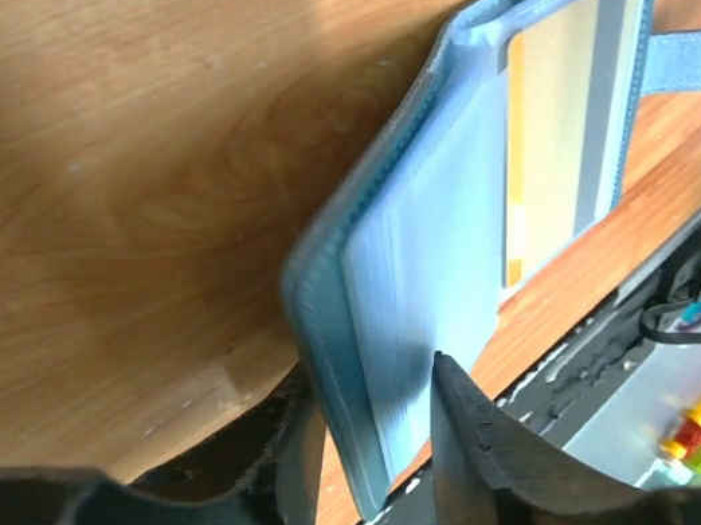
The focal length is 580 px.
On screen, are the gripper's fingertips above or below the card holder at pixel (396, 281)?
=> In the image, the gripper's fingertips are below the card holder at pixel (396, 281).
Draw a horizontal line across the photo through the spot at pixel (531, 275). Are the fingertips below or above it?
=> The fingertips appear below the spot at pixel (531, 275) in the photo.
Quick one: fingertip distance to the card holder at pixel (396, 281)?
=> That's about 39 millimetres.
